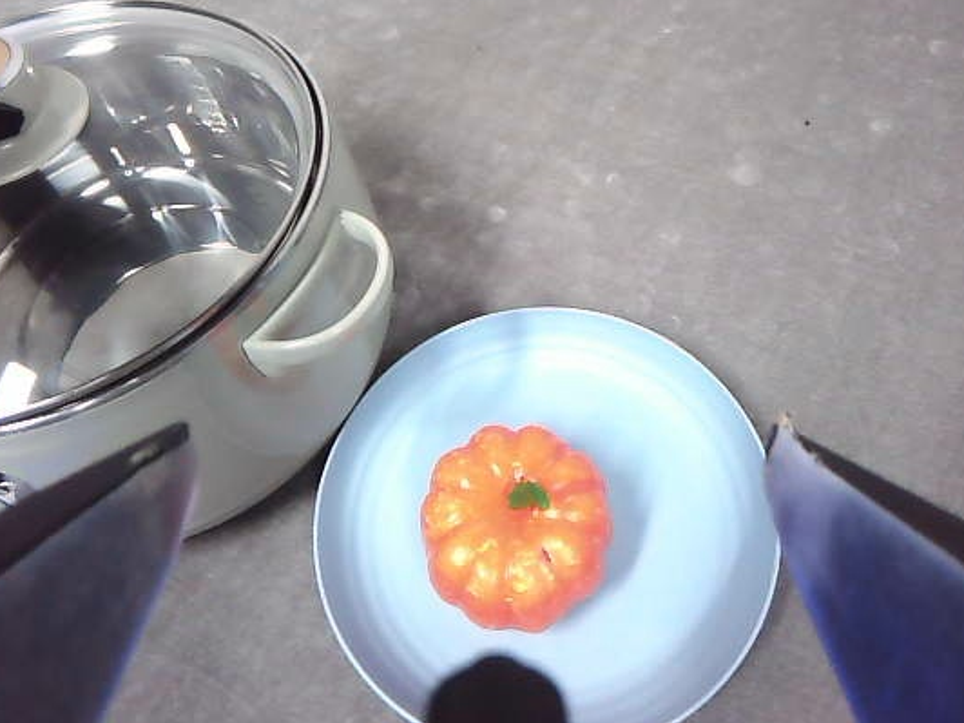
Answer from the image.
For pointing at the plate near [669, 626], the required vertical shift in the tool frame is down.
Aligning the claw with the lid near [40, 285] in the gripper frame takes 23.1 cm to the left and 8.2 cm down.
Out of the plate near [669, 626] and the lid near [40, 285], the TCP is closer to the plate.
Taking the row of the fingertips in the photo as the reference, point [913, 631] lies below it.
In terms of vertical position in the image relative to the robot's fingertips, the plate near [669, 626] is further down.
